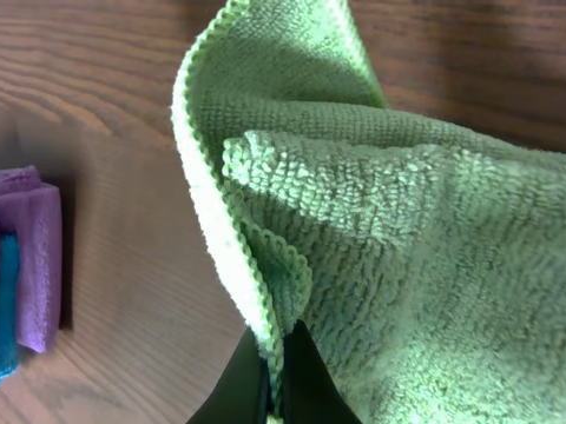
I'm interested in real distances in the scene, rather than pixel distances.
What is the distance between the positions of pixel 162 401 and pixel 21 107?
273 mm

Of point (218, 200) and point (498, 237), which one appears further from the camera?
point (498, 237)

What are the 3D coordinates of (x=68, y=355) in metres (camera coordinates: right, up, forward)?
(-0.166, -0.111, 0.290)

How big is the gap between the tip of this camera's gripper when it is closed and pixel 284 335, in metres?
0.022

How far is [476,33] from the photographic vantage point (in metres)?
0.168

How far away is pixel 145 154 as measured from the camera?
0.256m

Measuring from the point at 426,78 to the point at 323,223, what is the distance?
0.382ft

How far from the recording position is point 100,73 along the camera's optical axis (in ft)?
0.916

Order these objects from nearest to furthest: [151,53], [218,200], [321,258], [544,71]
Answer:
[218,200], [321,258], [544,71], [151,53]

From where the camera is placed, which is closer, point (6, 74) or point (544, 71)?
point (544, 71)

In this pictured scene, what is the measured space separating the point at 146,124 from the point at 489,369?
0.235 metres

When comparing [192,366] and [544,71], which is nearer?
[544,71]

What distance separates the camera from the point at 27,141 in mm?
320

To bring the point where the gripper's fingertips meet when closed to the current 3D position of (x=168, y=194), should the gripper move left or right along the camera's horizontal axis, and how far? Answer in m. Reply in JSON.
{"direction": "left", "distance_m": 0.072}

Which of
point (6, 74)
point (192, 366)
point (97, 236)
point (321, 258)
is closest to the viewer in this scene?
point (321, 258)

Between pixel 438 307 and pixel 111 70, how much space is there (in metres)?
0.269

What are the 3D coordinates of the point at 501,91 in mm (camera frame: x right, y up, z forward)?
(93, 51, 164)

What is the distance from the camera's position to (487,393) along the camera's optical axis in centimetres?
11.3

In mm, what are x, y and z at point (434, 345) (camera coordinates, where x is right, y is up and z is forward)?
(45, -40, 114)

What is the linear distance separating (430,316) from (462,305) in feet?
0.033

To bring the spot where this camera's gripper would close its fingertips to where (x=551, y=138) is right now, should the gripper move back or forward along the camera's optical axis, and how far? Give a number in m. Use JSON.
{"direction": "forward", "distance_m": 0.061}

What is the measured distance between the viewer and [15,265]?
0.876 ft

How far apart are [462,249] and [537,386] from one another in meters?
0.043

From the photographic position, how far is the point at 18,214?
0.870 ft

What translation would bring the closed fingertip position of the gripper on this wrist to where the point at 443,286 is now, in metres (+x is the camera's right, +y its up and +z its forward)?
(0.050, 0.012, 0.019)

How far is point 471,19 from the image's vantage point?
17.0cm

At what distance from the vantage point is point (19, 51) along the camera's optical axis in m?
0.328
